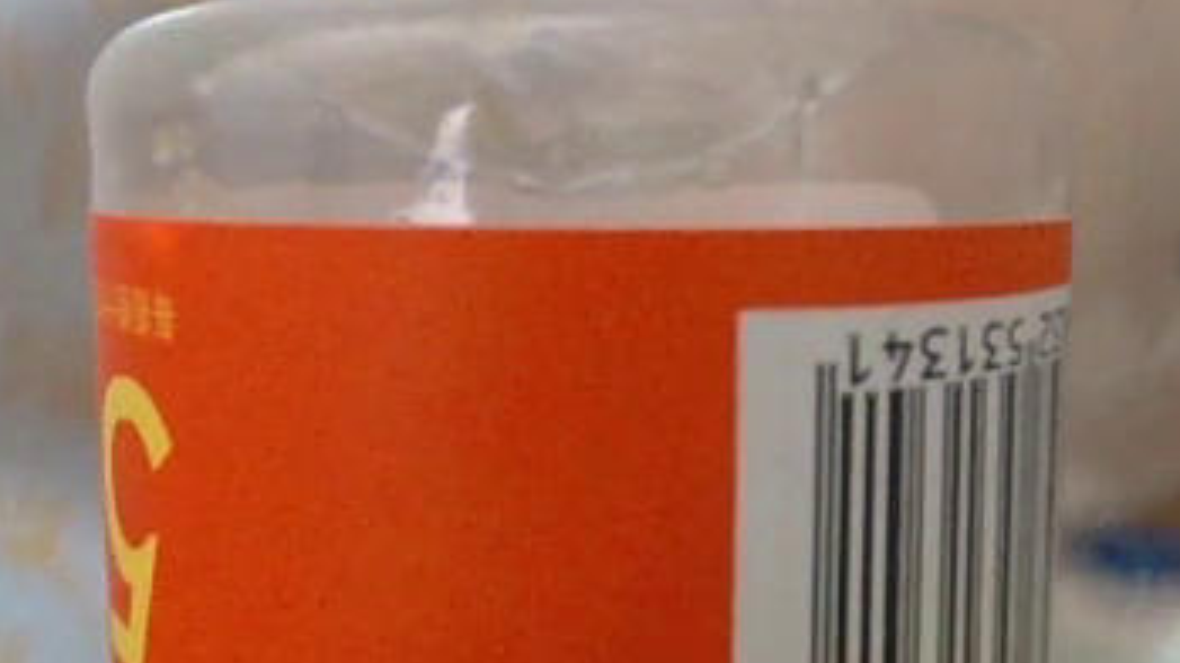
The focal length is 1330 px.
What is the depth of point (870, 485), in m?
0.062
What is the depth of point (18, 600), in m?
0.619
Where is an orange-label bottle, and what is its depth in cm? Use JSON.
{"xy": [579, 586], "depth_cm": 5.9}
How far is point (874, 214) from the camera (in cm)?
6.2
